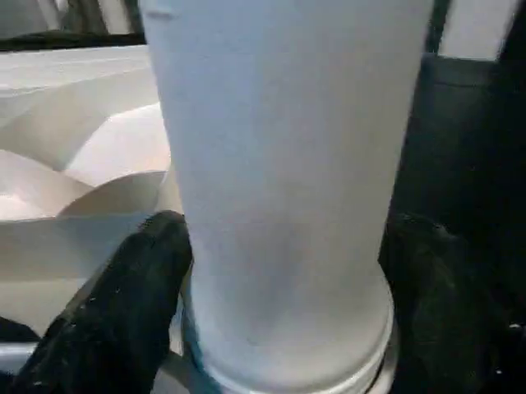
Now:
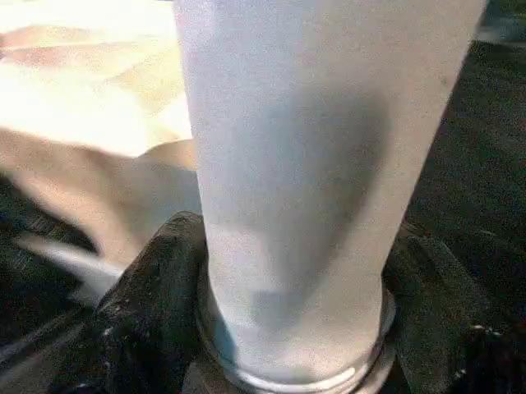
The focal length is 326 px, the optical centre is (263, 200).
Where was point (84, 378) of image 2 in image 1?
on the gripper
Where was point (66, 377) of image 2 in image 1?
on the gripper
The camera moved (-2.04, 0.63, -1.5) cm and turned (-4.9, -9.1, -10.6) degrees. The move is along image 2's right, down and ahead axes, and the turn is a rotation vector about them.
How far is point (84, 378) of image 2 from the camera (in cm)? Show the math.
Same point in image 1: it moves with the camera, so can't triangulate
Estimated depth ≈ 5.3 cm
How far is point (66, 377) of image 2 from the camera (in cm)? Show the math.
Same point in image 1: it moves with the camera, so can't triangulate
Estimated depth ≈ 5.3 cm
